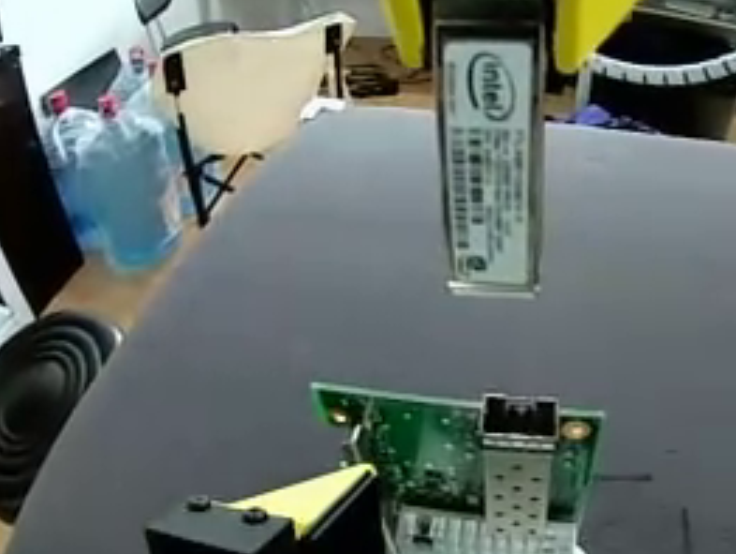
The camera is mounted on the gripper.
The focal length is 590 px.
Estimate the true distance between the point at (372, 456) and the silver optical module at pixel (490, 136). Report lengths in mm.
94
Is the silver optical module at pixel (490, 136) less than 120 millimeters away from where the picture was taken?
Yep.
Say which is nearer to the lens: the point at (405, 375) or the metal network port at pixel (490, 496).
metal network port at pixel (490, 496)
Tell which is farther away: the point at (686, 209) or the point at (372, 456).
point at (686, 209)
